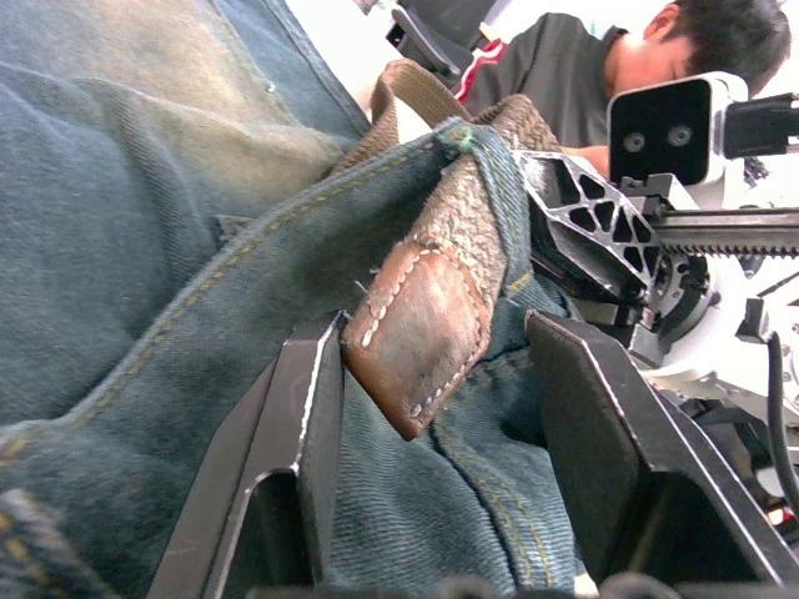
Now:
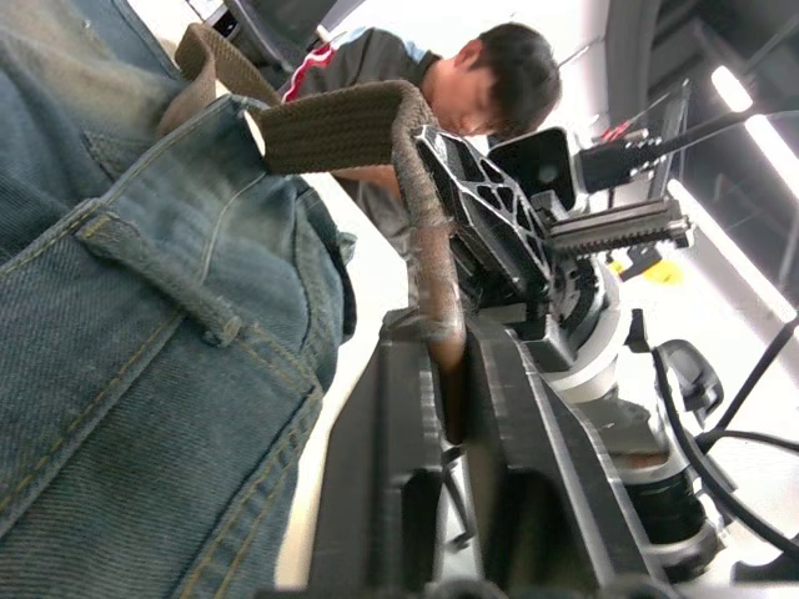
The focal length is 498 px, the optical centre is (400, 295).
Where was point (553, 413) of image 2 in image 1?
on the gripper
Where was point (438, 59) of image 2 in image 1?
[624, 33]
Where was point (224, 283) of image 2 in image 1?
hidden
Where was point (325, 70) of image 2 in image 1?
[496, 67]
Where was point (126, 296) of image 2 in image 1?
hidden
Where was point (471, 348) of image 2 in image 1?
on the gripper
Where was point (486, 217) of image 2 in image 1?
moved
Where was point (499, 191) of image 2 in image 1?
moved
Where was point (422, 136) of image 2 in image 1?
moved
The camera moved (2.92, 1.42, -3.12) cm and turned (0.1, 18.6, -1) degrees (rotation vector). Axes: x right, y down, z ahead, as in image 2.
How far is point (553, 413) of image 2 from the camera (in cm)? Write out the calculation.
Same point in image 1: it moves with the camera, so can't triangulate
Depth by eye ≈ 6.8 cm
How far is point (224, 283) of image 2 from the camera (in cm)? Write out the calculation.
Same point in image 1: hidden, so can't triangulate
Depth by eye ≈ 20.3 cm
